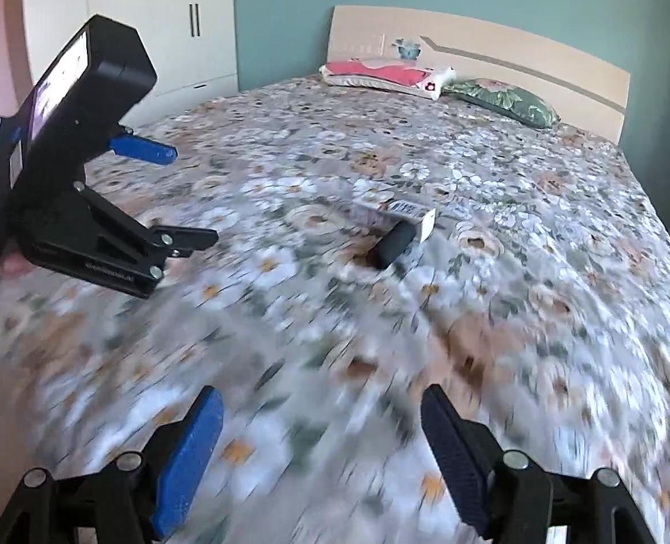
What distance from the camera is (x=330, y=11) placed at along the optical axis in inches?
71.43

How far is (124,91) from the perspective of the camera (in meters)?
0.109

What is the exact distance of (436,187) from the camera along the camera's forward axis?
64.6cm

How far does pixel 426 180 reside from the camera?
67.0 centimetres

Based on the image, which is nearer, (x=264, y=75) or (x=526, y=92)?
(x=526, y=92)

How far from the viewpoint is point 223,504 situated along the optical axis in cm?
20.2

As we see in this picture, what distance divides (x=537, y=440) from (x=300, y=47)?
254.8 centimetres

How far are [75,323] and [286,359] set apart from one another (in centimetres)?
27.3

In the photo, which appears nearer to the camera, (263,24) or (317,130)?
(317,130)

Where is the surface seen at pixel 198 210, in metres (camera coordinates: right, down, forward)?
(-0.223, -0.105, 0.539)

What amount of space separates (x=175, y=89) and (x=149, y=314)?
90.19 inches

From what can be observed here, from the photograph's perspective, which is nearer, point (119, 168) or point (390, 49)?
point (119, 168)

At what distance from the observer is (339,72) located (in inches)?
62.49

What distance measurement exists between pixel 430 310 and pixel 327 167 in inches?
16.46

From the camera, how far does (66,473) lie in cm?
21.0

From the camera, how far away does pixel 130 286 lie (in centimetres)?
17.3

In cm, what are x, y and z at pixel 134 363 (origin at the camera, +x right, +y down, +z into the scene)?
(-20.3, 8.9, 30.2)

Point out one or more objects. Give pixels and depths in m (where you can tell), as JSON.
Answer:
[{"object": "beige headboard", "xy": [522, 55], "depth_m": 1.393}, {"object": "pink pillow", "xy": [381, 72], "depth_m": 1.508}, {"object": "green floral pillow", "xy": [505, 99], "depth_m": 1.323}, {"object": "carton", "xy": [401, 212], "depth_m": 0.491}, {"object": "white wardrobe", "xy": [142, 1]}, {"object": "cylinder", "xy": [393, 243], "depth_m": 0.447}]
